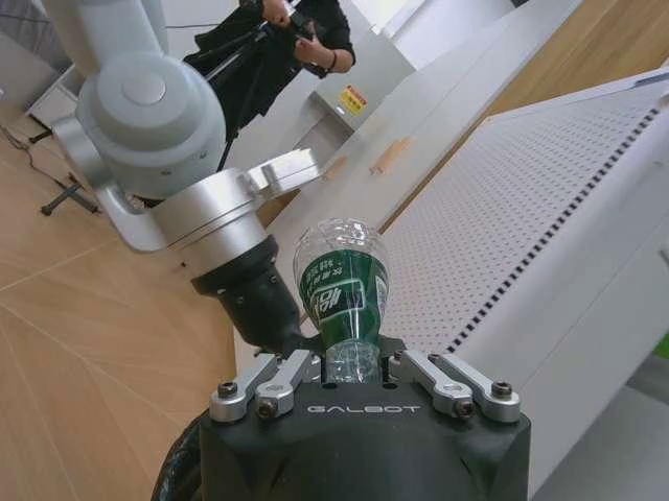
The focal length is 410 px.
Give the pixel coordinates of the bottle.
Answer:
(342, 289)

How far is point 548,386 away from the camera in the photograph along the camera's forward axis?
52.5 centimetres

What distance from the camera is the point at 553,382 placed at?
0.525 meters

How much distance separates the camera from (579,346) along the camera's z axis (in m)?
0.527

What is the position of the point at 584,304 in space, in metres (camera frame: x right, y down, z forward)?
(0.335, 0.066, 0.531)

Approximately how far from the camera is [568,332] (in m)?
0.528

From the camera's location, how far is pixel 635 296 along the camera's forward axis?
20.97 inches

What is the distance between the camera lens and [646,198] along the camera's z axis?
21.46 inches

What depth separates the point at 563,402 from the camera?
52.8cm

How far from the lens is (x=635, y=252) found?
53.7 centimetres

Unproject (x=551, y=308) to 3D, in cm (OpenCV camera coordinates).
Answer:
(29.2, 7.2, 53.3)
